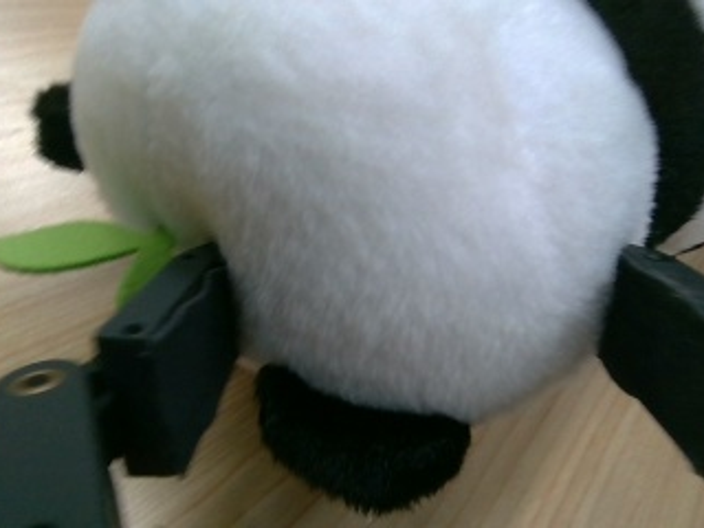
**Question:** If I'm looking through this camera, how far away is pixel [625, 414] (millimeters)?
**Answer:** Approx. 158 mm

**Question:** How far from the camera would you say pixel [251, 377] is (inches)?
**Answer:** Approx. 5.1 in

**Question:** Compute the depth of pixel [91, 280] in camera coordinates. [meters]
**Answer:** Approx. 0.147 m

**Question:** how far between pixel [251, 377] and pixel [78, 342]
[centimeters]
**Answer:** Approx. 4.9 cm

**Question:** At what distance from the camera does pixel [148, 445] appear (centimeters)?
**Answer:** Approx. 6.6 cm

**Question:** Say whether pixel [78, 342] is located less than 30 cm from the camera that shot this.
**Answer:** Yes

